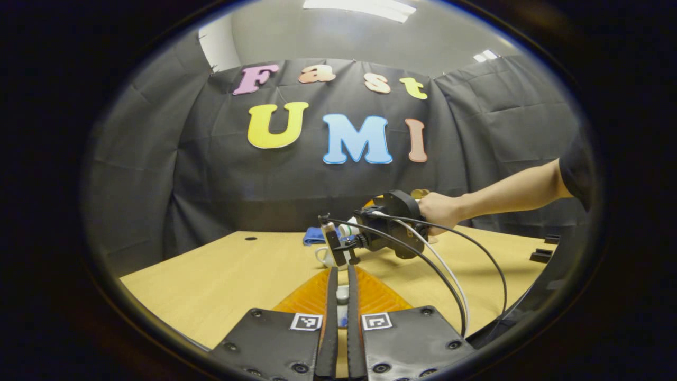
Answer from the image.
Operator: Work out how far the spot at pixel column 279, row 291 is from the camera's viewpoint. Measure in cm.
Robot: ~28.8 cm.
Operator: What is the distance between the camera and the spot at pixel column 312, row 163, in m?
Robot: ~0.844 m.
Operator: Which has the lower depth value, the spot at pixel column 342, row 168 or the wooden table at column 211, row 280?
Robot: The wooden table at column 211, row 280.
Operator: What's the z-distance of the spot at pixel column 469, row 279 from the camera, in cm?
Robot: ~24.9 cm.
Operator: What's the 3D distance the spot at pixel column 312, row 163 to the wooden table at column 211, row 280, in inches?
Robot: ~28.8 in.
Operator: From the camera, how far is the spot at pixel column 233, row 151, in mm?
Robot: ~781 mm.
